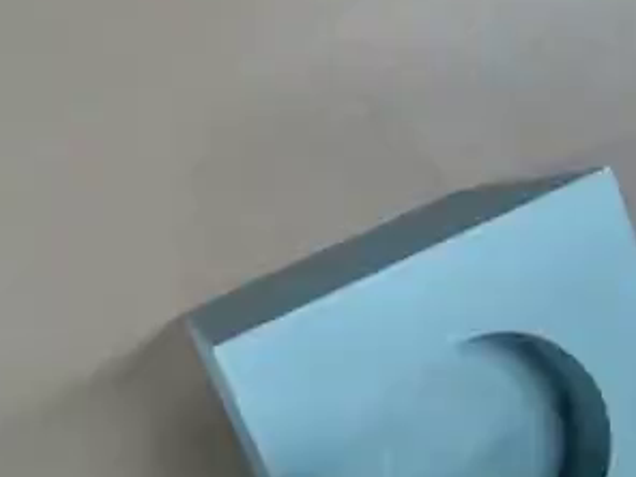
Query: How far back from the lens is pixel (295, 218) in mm?
Result: 231
Query: How far does pixel (140, 241) lie from the point of view of this shot in mm?
Result: 223
Query: For this image, determine the depth of pixel (39, 71). Measure in mm.
Result: 217
Query: what depth is pixel (82, 286) at
Measure in mm.
Result: 221
